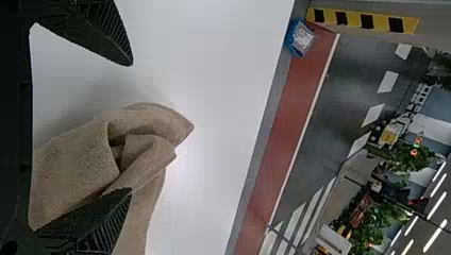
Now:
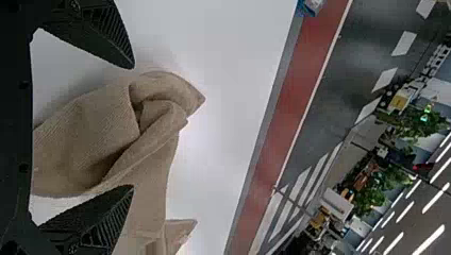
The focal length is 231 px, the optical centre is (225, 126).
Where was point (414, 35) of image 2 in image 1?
[396, 74]
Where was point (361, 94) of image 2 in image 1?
[351, 129]
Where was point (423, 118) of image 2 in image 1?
[413, 152]
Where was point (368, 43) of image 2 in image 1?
[354, 81]
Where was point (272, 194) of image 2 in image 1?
[266, 233]
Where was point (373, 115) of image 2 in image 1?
[365, 149]
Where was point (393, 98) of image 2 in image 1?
[382, 132]
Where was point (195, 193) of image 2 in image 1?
[179, 238]
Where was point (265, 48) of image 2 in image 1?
[251, 90]
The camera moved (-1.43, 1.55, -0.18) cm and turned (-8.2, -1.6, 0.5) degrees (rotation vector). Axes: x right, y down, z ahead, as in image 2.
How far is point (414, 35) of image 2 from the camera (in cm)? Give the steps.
Match in image 1: (396, 74)
Lens distortion: small
Without the rotation = (396, 74) rotated by (8.2, 1.6, -0.5) degrees = (414, 35)
Disparity in x = 414 − 414 = 0 px, too small to triangulate
Depth by eye ≈ 612.8 cm
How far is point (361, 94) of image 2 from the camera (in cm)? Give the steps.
Match in image 1: (351, 129)
Lens distortion: small
Without the rotation = (351, 129) rotated by (8.2, 1.6, -0.5) degrees = (361, 94)
Disparity in x = 361 − 361 = 0 px, too small to triangulate
Depth by eye ≈ 504.0 cm
